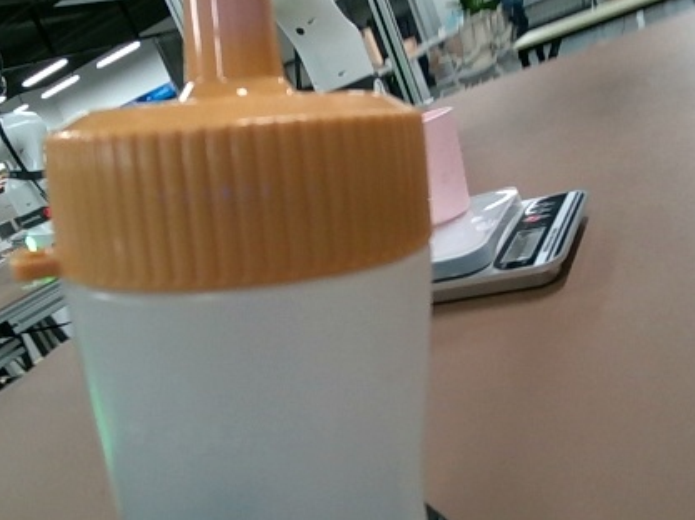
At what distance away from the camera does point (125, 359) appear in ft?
0.257

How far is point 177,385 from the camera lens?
77mm

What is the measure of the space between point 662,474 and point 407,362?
20.9cm

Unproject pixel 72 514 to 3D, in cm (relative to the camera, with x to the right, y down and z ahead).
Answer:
(-17.2, 15.9, 40.5)

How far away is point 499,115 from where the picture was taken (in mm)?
1135

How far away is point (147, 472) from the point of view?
0.082m

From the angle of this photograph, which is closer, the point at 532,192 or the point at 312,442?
the point at 312,442

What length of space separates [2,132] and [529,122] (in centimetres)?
129.0

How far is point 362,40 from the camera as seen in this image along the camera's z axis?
108.9 cm

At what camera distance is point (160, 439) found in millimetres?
79

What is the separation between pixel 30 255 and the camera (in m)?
0.085

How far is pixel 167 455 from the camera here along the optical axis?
80 millimetres

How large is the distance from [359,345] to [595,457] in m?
0.227

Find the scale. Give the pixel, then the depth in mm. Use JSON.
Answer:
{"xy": [515, 237], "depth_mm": 485}

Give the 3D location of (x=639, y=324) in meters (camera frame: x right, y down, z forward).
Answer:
(0.159, 0.035, 0.348)

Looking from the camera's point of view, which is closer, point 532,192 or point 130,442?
point 130,442

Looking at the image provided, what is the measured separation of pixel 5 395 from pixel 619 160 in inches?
27.30

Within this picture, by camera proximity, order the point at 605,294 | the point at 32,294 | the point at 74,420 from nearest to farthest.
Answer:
the point at 605,294 → the point at 74,420 → the point at 32,294

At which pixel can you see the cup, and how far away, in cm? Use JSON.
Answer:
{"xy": [444, 164], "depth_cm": 51.5}
